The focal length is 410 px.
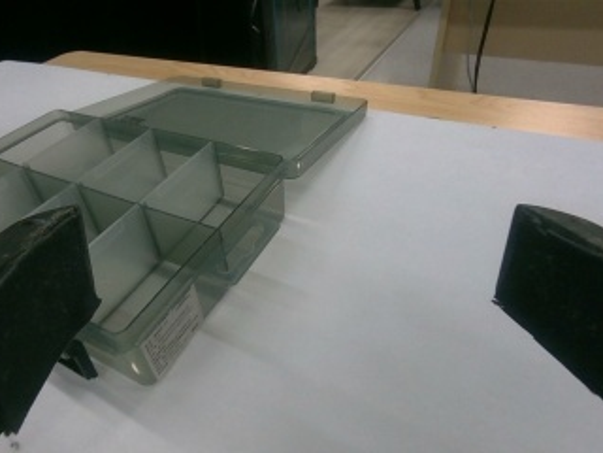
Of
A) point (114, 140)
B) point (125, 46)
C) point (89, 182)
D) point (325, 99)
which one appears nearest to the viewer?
point (89, 182)

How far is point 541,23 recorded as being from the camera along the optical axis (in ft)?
4.149

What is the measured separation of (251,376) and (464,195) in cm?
17.1

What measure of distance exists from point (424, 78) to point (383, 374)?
7.167 feet

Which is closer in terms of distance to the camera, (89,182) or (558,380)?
(558,380)

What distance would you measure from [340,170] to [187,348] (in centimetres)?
16.2

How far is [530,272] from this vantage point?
3.36 inches

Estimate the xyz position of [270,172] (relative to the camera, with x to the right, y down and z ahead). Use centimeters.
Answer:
(-1.7, -2.8, 21.6)

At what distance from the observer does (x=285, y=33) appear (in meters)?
1.765

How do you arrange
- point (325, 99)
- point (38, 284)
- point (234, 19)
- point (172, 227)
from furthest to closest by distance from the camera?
point (234, 19)
point (325, 99)
point (172, 227)
point (38, 284)

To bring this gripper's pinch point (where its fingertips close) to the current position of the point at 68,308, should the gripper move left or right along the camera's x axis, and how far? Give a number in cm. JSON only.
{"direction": "left", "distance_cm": 4.5}

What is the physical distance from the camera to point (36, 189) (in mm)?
239

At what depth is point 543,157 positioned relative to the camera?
288 mm

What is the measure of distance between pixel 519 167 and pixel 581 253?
0.758 ft

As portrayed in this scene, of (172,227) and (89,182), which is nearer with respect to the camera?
(172,227)

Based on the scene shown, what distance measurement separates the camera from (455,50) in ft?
4.643

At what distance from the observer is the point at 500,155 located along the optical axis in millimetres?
293

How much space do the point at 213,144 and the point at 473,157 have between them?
0.584ft

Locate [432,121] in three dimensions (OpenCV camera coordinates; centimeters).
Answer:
(10.3, -8.3, 33.4)

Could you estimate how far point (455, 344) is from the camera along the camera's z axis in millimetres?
184

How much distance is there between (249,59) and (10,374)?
168.6cm

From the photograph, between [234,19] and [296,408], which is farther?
[234,19]

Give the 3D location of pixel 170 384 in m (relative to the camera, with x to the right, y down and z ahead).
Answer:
(-0.057, 0.068, 0.173)

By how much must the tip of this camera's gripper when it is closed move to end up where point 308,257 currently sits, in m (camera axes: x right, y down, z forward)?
(0.004, 0.011, 0.115)

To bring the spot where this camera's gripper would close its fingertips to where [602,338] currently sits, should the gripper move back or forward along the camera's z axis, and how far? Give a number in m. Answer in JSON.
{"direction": "back", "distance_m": 0.041}

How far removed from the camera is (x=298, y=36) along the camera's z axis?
194.4 cm

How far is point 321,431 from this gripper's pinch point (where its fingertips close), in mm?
85
